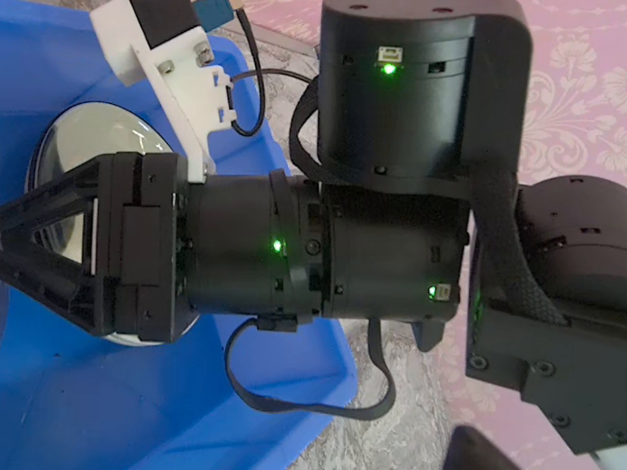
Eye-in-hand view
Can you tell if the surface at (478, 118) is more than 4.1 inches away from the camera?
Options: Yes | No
Yes
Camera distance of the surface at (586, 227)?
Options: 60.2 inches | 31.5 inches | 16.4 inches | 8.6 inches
8.6 inches
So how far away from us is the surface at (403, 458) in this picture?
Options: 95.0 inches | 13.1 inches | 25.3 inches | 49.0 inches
25.3 inches
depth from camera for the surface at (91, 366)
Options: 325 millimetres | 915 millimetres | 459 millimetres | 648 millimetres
325 millimetres
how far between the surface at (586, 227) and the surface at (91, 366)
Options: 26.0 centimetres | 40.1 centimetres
26.0 centimetres
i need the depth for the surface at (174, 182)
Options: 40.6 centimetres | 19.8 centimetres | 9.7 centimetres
19.8 centimetres
